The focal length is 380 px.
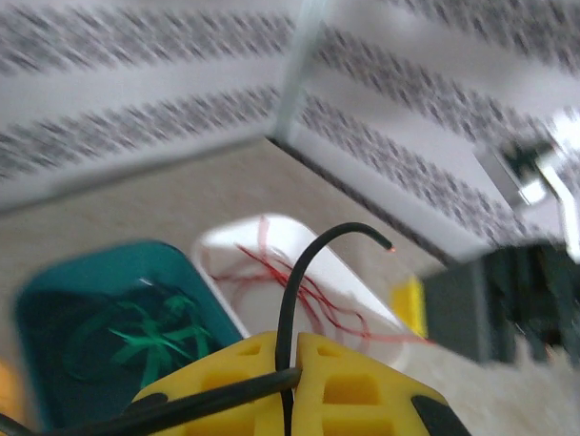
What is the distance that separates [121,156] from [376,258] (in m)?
0.430

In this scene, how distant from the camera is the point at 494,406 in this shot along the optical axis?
432mm

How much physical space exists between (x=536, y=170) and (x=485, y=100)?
1.346 feet

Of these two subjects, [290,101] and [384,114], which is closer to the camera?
[384,114]

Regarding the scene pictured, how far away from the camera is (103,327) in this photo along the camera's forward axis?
0.388 m

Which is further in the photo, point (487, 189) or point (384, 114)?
point (384, 114)

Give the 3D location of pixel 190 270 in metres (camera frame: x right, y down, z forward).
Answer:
(-0.107, 0.056, 0.401)

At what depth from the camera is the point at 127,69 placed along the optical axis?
51.2cm

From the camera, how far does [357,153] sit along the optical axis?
28.97 inches

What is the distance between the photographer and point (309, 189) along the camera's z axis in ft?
2.253

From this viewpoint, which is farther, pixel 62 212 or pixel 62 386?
pixel 62 212

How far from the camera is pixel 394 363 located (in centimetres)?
37.1

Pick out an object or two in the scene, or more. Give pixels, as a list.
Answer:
- black cable (299, 272)

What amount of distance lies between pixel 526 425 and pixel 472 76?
46.2cm

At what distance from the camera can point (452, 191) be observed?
633 millimetres

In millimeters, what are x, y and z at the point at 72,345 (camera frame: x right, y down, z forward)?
(-216, 127, 366)

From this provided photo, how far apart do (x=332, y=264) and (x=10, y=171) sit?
43.0 centimetres

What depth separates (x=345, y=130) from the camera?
73.8 centimetres
